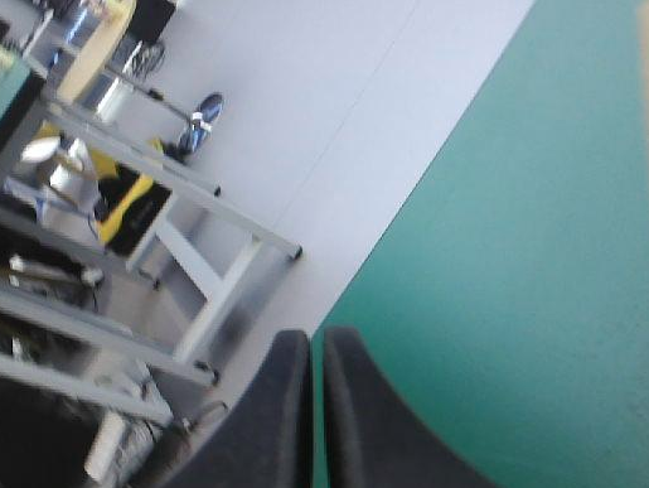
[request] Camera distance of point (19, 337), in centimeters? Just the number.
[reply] 354.9
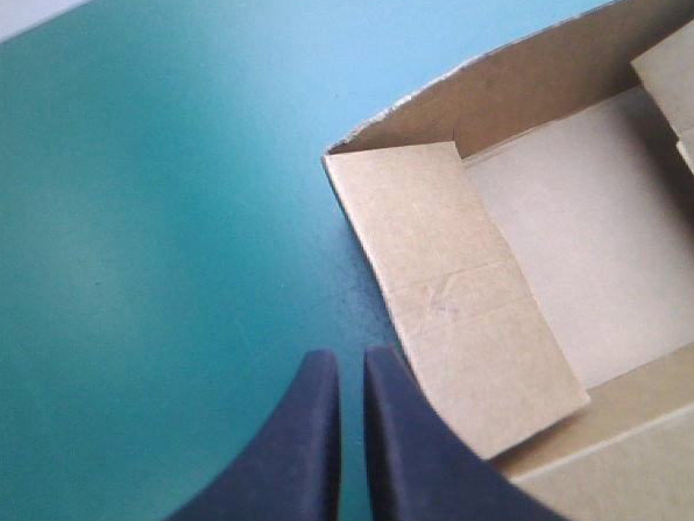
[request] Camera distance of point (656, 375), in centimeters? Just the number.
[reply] 31.6
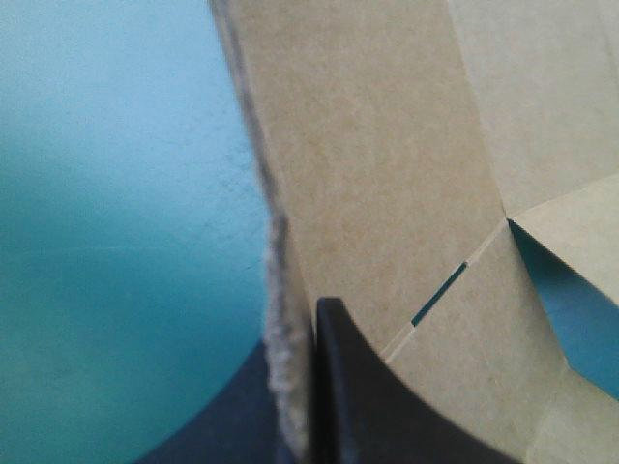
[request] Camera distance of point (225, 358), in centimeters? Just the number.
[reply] 33.4
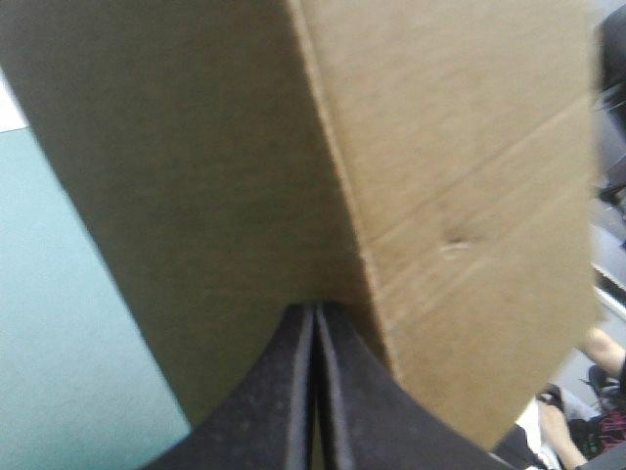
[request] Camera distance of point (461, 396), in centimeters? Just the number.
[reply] 15.2
